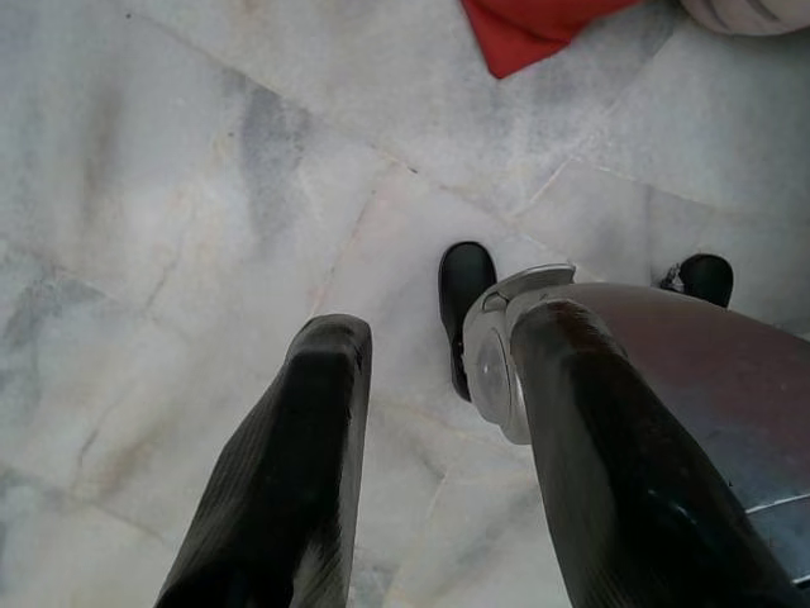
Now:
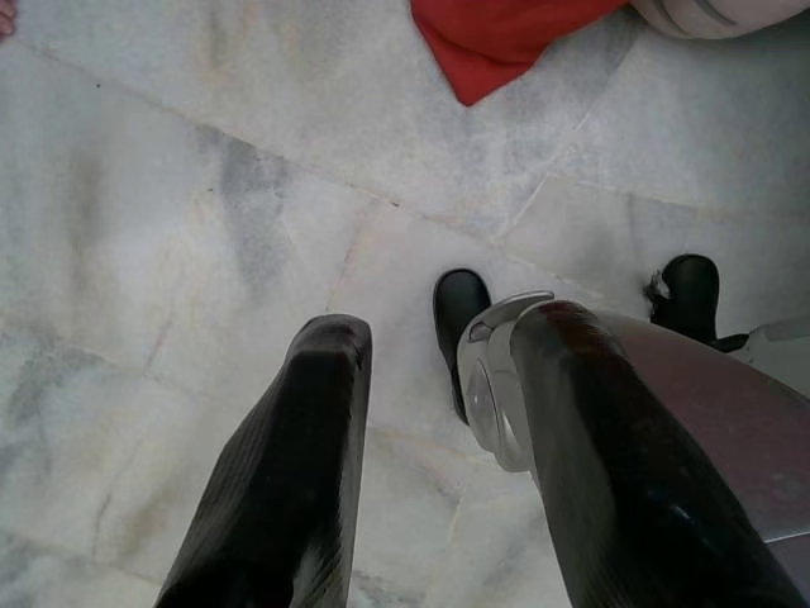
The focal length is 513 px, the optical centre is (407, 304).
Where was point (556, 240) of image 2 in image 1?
[570, 224]
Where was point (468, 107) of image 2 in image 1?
[499, 80]
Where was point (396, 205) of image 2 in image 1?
[415, 172]
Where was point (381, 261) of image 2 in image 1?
[393, 226]
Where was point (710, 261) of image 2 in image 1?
[726, 262]
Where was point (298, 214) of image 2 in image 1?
[315, 169]
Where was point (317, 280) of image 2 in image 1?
[327, 238]
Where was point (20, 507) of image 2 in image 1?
[6, 434]
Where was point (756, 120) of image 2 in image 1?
[784, 126]
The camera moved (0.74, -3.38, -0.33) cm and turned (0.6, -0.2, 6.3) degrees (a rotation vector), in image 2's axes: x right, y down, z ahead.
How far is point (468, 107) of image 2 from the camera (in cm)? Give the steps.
Same point in image 1: (499, 80)
Lens distortion: small
Without the rotation = (499, 80) rotated by (-0.6, 0.2, -6.3) degrees = (476, 77)
Shift in y = 77 - 107 = -30 px
Pixels from centre = 77 - 304 = -227 px
Depth = (focal length * move down - pixels from centre * move ahead) / shift = (513 * (-3.38) - (-227) * (-0.33)) / (-30) = (-1733.94 - 74.91) / (-30) = -1808.85 / (-30) = 60.3 cm
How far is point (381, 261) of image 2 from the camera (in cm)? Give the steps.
Same point in image 1: (393, 226)
Lens distortion: small
Without the rotation = (393, 226) rotated by (-0.6, 0.2, -6.3) degrees = (387, 233)
Shift in y = 233 - 261 = -28 px
Pixels from centre = 233 - 304 = -71 px
Depth = (focal length * move down - pixels from centre * move ahead) / shift = (513 * (-3.38) - (-71) * (-0.33)) / (-28) = (-1733.94 - 23.43) / (-28) = -1757.37 / (-28) = 62.8 cm
